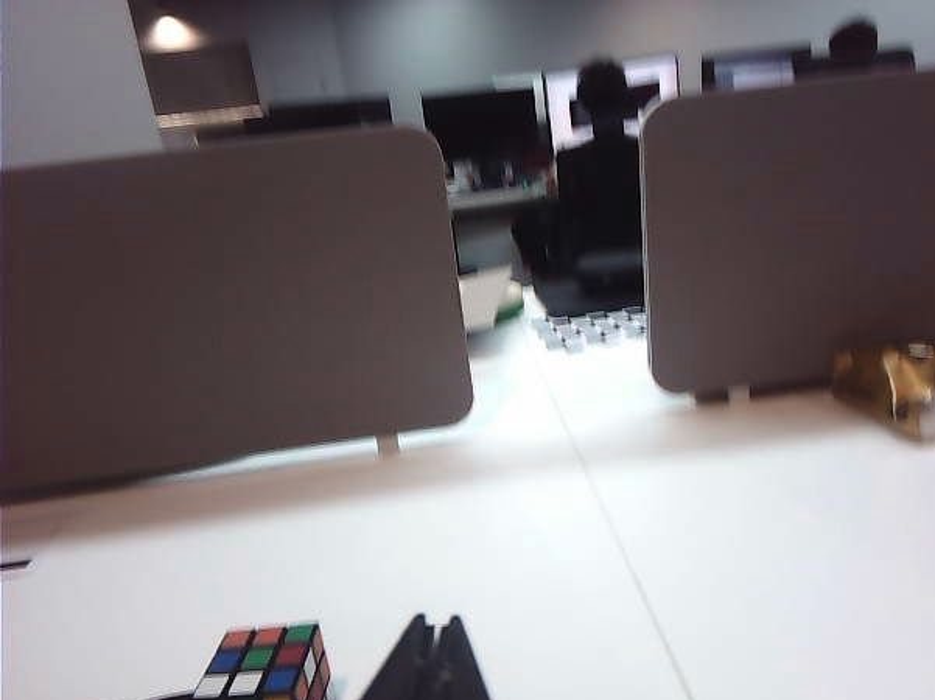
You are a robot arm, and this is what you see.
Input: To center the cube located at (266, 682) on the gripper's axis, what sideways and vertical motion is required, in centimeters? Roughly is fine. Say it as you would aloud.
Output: thirteen centimetres to the left, twenty-six centimetres down
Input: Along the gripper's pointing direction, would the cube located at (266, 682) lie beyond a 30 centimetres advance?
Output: no
